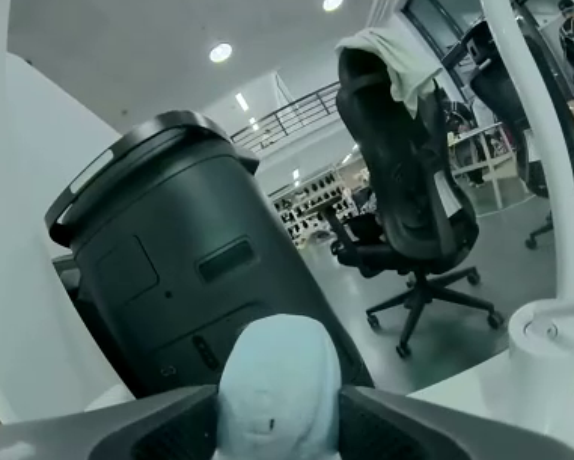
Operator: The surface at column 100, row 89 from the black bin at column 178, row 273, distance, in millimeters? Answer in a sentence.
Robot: They're about 5946 millimetres apart.
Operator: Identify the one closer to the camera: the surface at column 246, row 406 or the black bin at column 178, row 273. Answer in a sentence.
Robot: The surface at column 246, row 406 is closest.
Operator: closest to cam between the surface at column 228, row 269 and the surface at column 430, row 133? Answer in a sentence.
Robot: Pretty sure it's the surface at column 228, row 269.
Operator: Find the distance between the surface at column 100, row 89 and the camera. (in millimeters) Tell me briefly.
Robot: Roughly 3767 millimetres.
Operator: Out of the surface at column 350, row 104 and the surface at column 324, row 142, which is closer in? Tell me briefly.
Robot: The surface at column 350, row 104, I think.
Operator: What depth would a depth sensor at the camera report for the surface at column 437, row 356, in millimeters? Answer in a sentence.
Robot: That's 699 millimetres.
